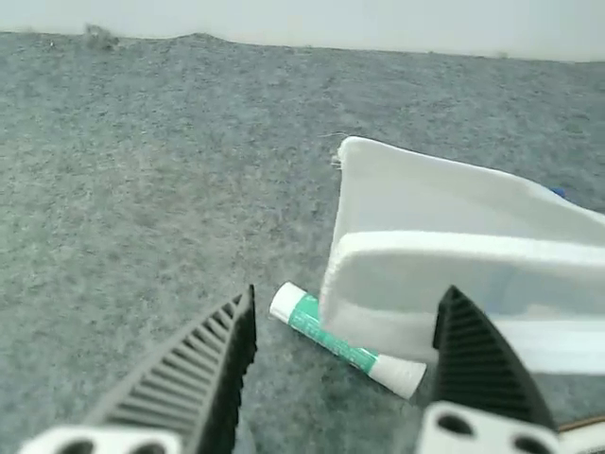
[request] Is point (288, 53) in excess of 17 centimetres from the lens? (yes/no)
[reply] Yes.
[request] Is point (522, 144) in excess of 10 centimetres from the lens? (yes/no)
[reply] Yes.
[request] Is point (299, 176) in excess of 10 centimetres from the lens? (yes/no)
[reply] Yes.
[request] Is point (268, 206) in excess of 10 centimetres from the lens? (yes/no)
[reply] Yes.
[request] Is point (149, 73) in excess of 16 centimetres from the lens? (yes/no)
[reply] Yes.
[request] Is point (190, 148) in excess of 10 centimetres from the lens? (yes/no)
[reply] Yes.
